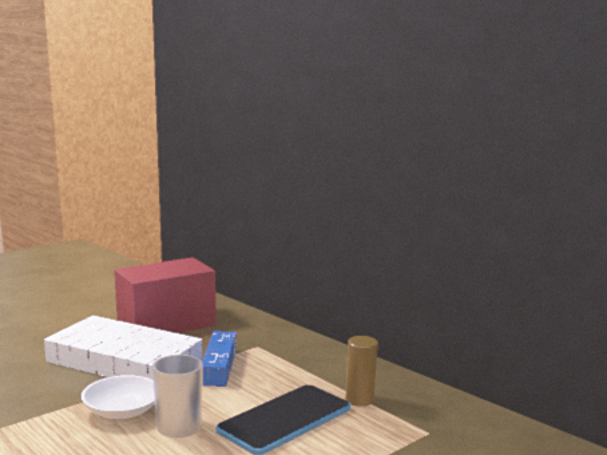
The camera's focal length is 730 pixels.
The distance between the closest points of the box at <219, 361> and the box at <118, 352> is 0.9 centimetres.
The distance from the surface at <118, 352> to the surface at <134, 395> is 7.3 centimetres.
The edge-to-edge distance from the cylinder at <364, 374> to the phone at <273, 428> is 0.6 centimetres.
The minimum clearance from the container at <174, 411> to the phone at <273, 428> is 1.7 centimetres.
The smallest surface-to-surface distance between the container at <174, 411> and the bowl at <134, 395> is 0.8 centimetres.
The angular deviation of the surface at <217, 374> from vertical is 2°.
